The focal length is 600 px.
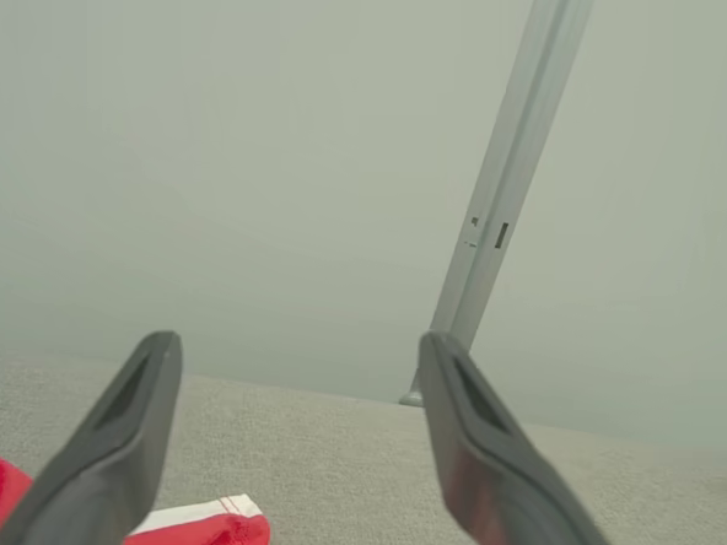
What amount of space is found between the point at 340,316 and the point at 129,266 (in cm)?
28.9

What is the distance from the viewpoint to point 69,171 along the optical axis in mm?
696

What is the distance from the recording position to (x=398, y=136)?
774 millimetres

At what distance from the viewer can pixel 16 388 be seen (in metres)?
0.402

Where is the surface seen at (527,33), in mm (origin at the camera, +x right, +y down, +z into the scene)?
(192, -284, 772)

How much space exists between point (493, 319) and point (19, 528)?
2.806ft

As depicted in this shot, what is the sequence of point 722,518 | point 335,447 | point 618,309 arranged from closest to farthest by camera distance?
point 335,447 < point 722,518 < point 618,309

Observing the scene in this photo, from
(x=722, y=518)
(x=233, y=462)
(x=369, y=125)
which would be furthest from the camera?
(x=369, y=125)

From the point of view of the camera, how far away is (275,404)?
48.4 centimetres

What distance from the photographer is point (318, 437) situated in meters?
0.442

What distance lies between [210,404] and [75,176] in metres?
0.404

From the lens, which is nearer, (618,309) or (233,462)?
(233,462)

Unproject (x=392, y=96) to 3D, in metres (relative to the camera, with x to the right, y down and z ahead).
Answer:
(0.033, -0.213, 0.758)

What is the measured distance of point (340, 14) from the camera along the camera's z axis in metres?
0.717

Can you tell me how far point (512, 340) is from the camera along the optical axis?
902 millimetres

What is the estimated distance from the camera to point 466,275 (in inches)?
33.53

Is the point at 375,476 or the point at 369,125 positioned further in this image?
the point at 369,125

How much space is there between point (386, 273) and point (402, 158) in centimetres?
15.0

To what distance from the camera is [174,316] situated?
0.772 m

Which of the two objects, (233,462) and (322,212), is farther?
(322,212)

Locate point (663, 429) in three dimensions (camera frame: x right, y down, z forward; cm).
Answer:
(47.2, 25.0, 99.9)

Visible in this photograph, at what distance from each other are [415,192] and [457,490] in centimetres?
72.8

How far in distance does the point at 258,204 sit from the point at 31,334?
1.140 feet
